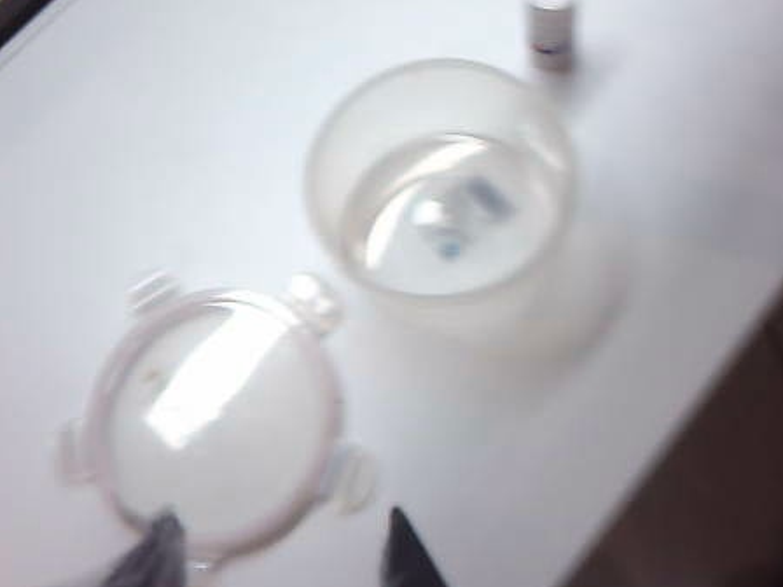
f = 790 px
Could you work out how far sideways the hand has to go to line up with the lid at pixel (x=214, y=418) (m)? Positive means right.
-0.085

How far does the TCP still need to travel forward to reach the level of the lid at pixel (x=214, y=418) (m)?
0.304

